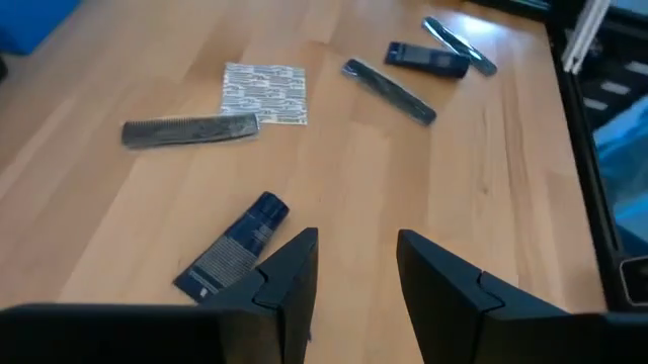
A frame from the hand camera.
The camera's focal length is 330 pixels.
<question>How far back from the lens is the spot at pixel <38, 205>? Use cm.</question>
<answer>~26.7 cm</answer>
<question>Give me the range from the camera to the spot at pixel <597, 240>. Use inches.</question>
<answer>~13.7 in</answer>
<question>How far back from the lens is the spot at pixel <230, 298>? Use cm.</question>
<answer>~6.1 cm</answer>
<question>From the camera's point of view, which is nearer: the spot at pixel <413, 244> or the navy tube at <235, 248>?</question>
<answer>The spot at pixel <413, 244></answer>
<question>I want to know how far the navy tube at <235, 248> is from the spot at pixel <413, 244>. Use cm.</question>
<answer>~19.8 cm</answer>
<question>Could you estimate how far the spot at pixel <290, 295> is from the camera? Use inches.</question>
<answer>~2.5 in</answer>
